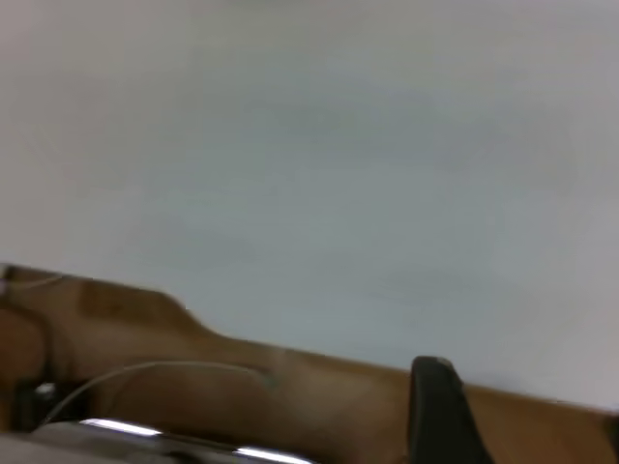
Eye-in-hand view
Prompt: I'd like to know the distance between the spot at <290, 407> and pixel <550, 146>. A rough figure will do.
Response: 278 mm

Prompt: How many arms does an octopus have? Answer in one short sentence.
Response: An octopus has eight arms.

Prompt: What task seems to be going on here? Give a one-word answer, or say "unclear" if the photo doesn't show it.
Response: Unclear

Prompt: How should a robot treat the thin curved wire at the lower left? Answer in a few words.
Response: Avoid snagging or pulling it.

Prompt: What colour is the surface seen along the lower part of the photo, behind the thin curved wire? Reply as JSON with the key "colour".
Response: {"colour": "brown"}

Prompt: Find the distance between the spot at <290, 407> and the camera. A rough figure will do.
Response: 433 mm

